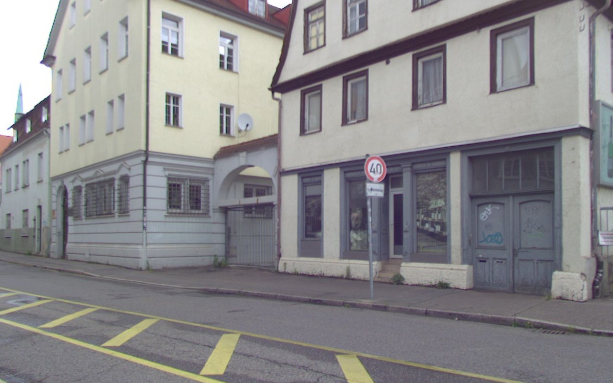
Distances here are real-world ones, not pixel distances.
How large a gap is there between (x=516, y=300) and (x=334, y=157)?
7338 mm

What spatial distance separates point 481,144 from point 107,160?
1578cm

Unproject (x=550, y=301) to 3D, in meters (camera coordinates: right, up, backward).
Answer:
(5.17, -2.27, -10.24)

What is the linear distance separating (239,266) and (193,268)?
198 cm

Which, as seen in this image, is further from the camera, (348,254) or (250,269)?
(250,269)

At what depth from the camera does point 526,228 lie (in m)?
11.6

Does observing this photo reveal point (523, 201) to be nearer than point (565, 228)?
No

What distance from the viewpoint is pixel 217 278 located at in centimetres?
1617

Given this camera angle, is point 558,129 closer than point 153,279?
Yes

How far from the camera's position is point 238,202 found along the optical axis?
65.0ft

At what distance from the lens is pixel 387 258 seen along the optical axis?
14.6 m

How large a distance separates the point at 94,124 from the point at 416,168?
15858 millimetres

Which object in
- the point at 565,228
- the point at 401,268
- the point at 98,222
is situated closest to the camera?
the point at 565,228

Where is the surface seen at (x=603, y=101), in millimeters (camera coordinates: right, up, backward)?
(6695, 1969, -11179)

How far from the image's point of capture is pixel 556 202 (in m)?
11.1

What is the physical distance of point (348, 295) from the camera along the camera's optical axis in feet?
38.5

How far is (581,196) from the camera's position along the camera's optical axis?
10521mm

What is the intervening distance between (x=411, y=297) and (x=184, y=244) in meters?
11.6

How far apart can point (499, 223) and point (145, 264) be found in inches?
513

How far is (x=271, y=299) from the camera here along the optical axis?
11.8m

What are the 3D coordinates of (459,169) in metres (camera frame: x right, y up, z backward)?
(3.94, 0.52, -12.67)

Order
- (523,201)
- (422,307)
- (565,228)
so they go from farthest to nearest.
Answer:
1. (523,201)
2. (565,228)
3. (422,307)

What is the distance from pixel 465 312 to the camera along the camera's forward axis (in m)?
9.14
